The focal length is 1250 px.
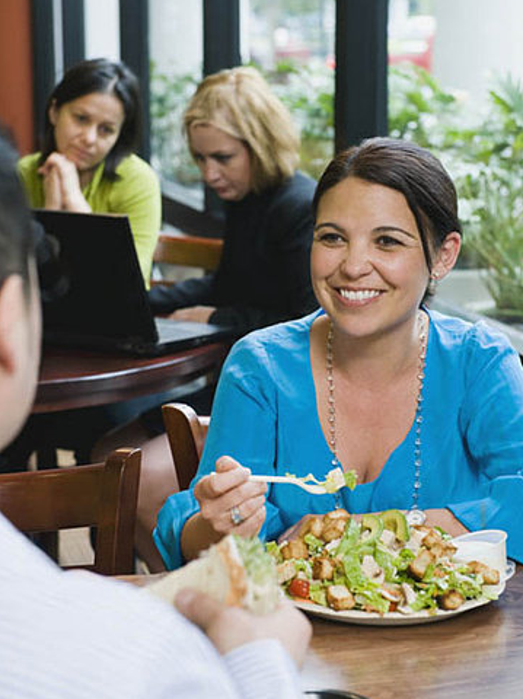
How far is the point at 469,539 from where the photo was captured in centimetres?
167

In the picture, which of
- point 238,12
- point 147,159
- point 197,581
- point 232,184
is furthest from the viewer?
point 147,159

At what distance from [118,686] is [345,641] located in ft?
2.44

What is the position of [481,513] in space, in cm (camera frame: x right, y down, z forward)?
(31, 23, 179)

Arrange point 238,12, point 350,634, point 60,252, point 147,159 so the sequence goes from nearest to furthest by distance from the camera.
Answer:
point 350,634
point 60,252
point 238,12
point 147,159

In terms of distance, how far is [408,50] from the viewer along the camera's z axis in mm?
3549

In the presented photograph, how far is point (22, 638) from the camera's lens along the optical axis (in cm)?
71

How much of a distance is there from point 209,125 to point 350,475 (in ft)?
6.51

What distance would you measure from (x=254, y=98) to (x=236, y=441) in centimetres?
179

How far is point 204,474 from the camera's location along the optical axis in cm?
189

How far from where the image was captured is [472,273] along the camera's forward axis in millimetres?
3252

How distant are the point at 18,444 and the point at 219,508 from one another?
1.79 m

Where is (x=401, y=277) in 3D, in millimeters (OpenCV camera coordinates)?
(221, -114, 1978)

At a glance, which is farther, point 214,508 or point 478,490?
point 478,490

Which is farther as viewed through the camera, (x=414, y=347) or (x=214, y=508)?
(x=414, y=347)

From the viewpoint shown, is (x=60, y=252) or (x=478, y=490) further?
(x=60, y=252)

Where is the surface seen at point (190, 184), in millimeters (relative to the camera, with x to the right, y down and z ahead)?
(-334, -774, 5843)

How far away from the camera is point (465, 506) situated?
181 cm

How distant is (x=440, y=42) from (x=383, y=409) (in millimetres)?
1708

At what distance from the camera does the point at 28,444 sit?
3294 mm

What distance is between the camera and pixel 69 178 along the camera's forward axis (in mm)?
3947

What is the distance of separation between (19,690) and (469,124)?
8.99 ft

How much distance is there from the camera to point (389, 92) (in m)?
3.69
